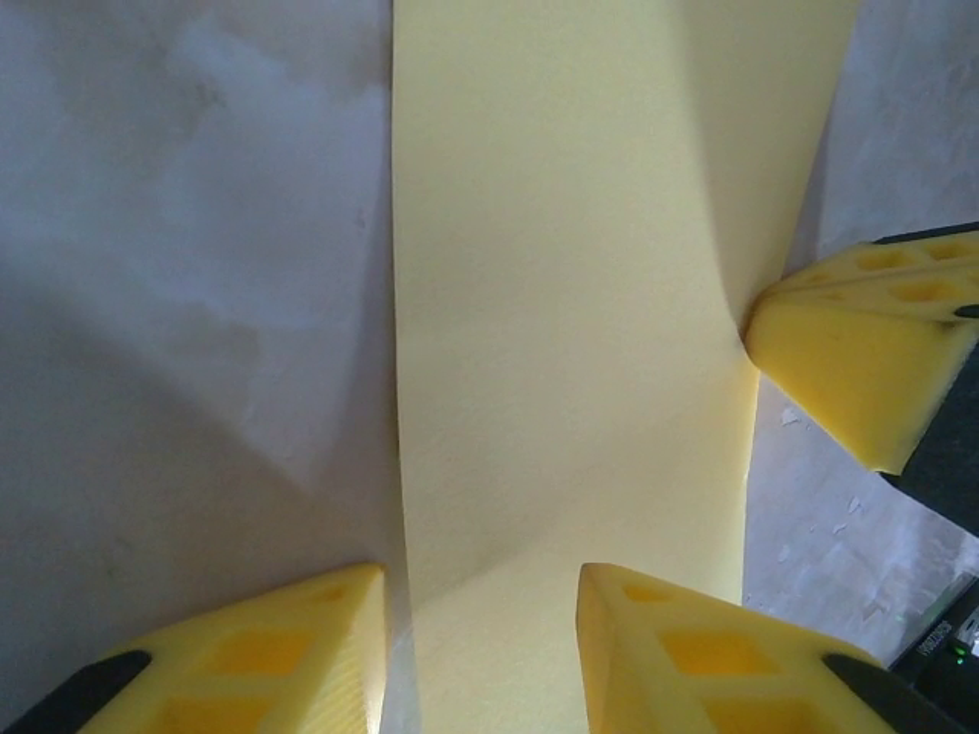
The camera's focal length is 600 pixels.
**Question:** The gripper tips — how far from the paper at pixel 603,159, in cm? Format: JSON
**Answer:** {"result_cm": 7.0}

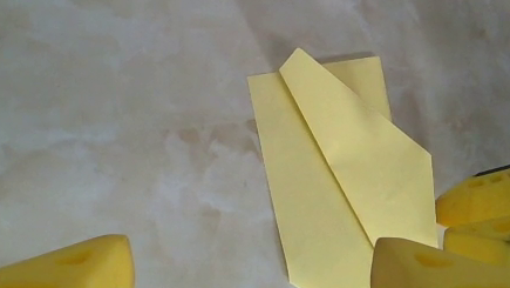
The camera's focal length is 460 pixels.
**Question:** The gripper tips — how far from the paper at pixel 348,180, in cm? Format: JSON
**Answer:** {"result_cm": 17.1}

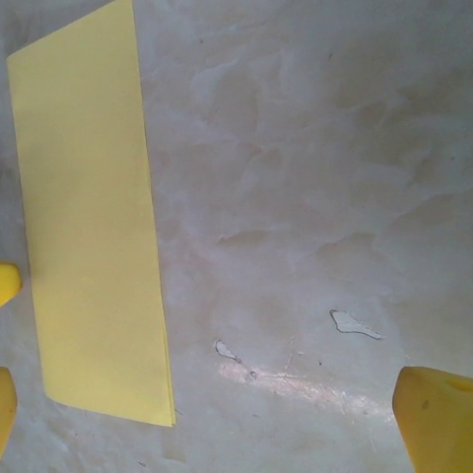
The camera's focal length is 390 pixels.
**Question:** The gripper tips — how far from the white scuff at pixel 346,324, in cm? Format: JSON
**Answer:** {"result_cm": 6.0}

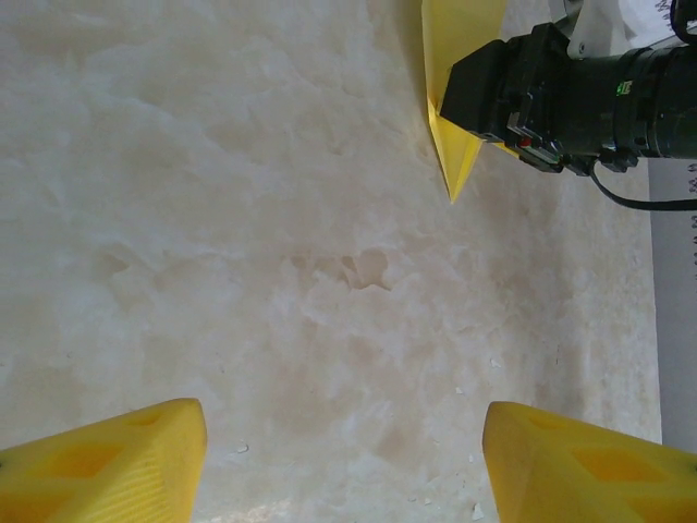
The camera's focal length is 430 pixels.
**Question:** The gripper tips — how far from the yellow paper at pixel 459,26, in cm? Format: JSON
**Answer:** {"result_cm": 34.7}

